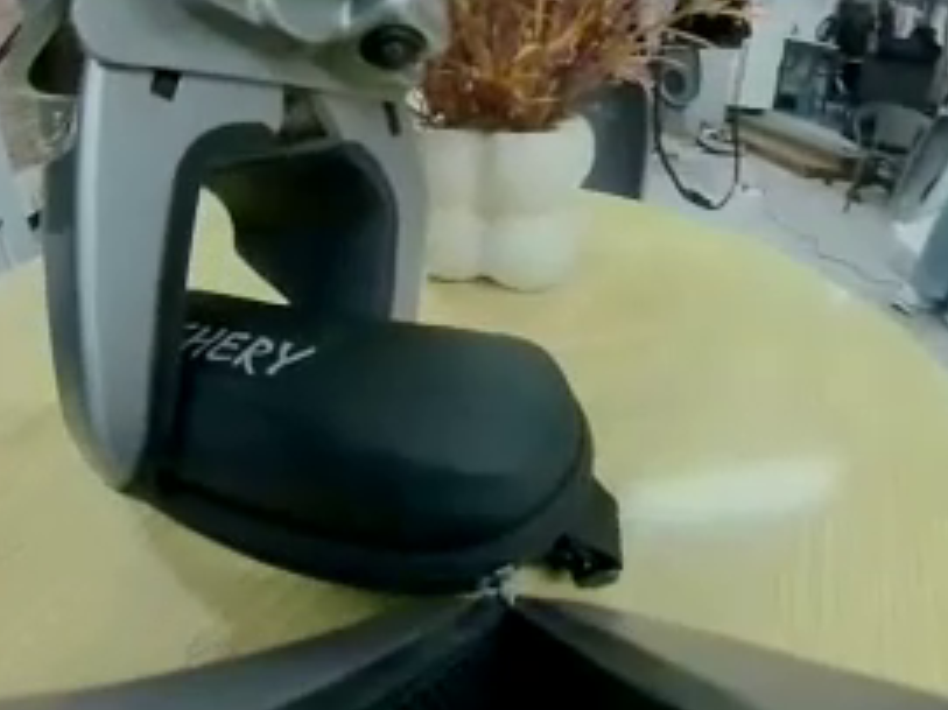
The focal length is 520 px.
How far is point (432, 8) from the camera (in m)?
0.133
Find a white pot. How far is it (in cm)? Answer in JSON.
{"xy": [505, 211], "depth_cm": 24.0}
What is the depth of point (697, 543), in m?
0.144
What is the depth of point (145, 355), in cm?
11.5
